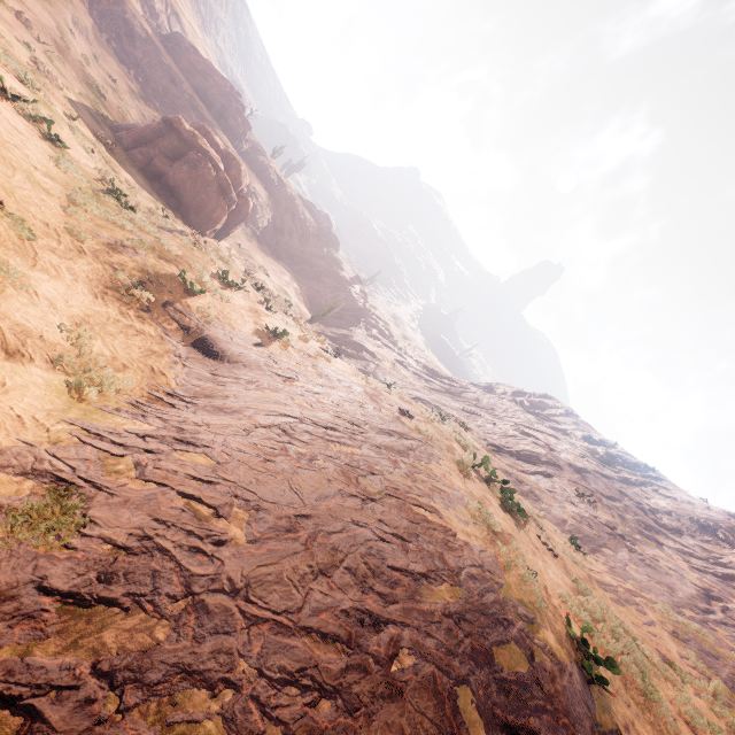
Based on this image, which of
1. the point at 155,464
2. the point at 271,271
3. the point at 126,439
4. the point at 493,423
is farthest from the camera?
the point at 271,271

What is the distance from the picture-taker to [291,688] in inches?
124

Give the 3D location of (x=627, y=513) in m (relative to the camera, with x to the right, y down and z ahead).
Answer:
(17.29, 9.73, 24.42)

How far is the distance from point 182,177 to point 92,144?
6179 mm

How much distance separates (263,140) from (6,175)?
82883mm

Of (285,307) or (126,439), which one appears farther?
(285,307)

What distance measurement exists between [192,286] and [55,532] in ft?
26.0

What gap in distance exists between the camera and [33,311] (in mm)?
5781

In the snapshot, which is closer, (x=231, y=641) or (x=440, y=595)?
(x=231, y=641)

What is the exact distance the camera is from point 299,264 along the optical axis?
54344mm

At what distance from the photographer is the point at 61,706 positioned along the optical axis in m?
2.43

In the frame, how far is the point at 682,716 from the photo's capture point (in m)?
6.82

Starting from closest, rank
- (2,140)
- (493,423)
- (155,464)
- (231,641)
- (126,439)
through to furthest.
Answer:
(231,641) → (155,464) → (126,439) → (2,140) → (493,423)

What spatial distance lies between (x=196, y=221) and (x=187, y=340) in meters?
19.2

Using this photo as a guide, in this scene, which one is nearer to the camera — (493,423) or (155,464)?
(155,464)

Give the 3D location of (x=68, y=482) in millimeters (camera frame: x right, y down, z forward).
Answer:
(-3118, 1203, 3830)

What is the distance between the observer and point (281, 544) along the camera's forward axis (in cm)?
431

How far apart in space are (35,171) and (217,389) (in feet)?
23.9

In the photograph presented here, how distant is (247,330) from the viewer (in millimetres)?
10898

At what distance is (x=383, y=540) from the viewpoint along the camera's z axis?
508cm

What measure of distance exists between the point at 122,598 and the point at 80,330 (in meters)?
5.23

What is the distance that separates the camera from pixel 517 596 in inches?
210

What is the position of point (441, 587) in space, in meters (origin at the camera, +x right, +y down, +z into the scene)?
(0.97, 2.87, 4.80)
